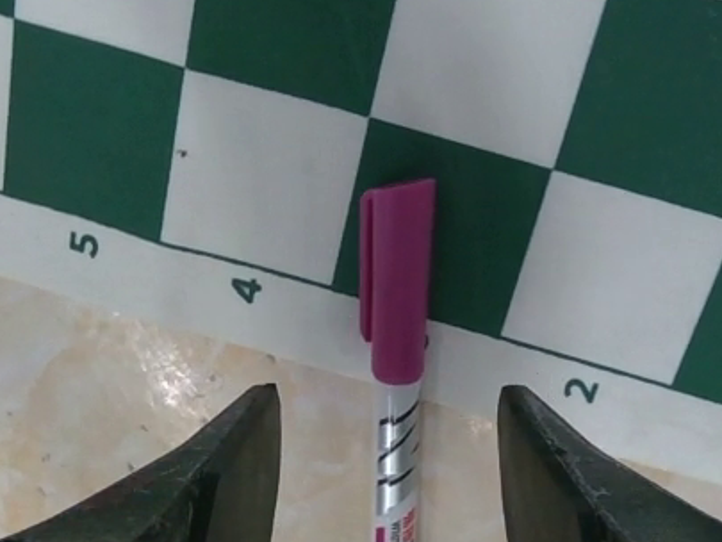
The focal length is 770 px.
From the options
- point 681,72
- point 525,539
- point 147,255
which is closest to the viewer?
point 525,539

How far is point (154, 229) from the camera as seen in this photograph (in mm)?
167

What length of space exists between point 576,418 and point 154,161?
0.10m

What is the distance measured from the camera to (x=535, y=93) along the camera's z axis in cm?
14.5

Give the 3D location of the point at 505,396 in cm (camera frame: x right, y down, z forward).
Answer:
(2.6, 2.3, 13.9)

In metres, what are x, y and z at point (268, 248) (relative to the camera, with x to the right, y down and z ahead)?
(-0.019, -0.005, 0.164)

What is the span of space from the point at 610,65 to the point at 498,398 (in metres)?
0.07

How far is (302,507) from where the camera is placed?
0.18 m

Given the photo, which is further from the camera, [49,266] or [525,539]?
[49,266]

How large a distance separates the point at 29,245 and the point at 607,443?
13.4 centimetres

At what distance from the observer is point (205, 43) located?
15.3 centimetres

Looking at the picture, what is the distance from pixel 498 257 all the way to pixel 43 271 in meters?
0.10

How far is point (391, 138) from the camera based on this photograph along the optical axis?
0.15m

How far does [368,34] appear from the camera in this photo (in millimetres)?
147

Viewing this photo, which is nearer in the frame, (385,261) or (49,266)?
(385,261)

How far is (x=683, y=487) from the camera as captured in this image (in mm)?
163

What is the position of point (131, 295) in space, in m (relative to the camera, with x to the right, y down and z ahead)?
(-0.050, 0.005, 0.173)

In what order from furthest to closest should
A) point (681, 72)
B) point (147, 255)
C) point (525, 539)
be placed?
point (147, 255) > point (681, 72) > point (525, 539)

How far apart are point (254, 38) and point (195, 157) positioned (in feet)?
0.09

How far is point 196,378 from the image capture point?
0.581 feet

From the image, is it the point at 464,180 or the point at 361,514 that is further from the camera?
the point at 361,514

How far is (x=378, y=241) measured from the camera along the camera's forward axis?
0.15 meters
